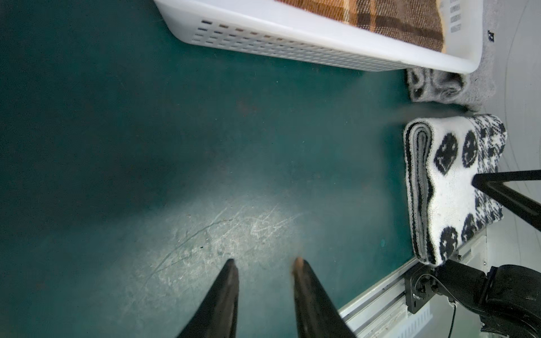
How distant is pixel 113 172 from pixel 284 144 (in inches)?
6.04

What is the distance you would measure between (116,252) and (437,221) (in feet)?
1.389

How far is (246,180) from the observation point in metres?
0.191

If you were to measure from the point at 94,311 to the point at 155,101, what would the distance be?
0.153m

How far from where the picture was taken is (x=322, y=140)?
23.6 centimetres

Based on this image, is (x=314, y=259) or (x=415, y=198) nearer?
(x=314, y=259)

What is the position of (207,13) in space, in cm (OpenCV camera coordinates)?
(-2.8, -6.4, 8.6)

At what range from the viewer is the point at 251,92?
7.54 inches

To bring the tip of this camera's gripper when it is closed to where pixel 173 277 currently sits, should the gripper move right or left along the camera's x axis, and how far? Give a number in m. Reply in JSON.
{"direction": "left", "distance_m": 0.082}

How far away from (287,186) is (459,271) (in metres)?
0.387

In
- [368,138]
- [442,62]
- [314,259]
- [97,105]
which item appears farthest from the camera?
[368,138]

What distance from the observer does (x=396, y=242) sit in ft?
1.040

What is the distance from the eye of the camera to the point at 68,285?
13.1cm

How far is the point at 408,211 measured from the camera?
0.331 m

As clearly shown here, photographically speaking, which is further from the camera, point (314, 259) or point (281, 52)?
point (314, 259)

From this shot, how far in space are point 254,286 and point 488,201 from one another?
0.524 metres

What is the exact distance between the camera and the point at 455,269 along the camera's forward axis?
0.350 m

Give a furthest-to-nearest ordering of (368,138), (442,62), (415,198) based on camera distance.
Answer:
1. (415,198)
2. (368,138)
3. (442,62)

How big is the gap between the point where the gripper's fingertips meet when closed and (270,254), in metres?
0.117

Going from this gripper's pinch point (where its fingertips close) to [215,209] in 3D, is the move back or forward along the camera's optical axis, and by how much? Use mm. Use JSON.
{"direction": "forward", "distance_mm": 82}

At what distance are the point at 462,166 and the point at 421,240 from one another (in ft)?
0.473

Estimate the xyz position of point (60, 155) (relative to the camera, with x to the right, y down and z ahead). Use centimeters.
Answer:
(-14.2, -0.7, 12.8)

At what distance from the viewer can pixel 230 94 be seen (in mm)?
181

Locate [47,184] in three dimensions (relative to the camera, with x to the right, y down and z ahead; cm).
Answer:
(-14.7, 1.1, 12.6)

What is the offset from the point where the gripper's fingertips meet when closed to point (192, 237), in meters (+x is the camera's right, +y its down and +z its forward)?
(-0.068, 0.009, 0.073)

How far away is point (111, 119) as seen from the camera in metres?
0.140

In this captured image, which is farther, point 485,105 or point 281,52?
point 485,105
